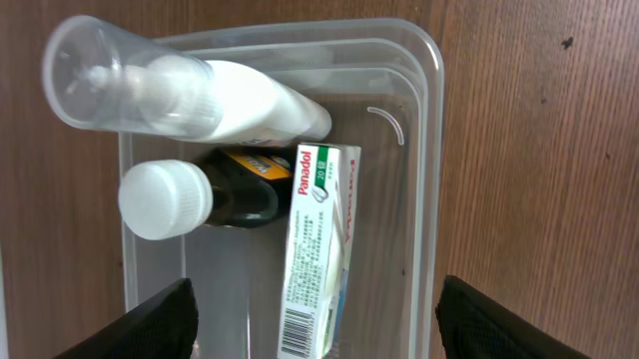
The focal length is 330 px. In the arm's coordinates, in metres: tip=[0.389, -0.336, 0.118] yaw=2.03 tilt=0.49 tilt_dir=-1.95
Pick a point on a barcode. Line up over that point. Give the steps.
Barcode: at (298, 320)
Spot straight below the gripper: (383, 215)
Gap right in the picture ~ -0.036 m
Gap up in the picture ~ -0.049 m
Picture right, in the arm's axes = (cos(yaw), sin(yaw)) = (cos(2.03), sin(2.03)) = (-0.443, 0.896)
Picture up, in the arm's axes = (-sin(yaw), cos(yaw)) = (-0.896, -0.443)
Move = gap right * picture right + gap up * picture up = -0.036 * (-0.443, 0.896) + (-0.049) * (-0.896, -0.443) = (0.060, -0.011) m
Goal = tip + move = (0.389, -0.336) + (0.060, -0.011) = (0.449, -0.347) m
Length of the move = sqrt(0.060**2 + (-0.011)**2) = 0.061 m
Lined up already (within 0.02 m)? 0.061 >= 0.02, so no
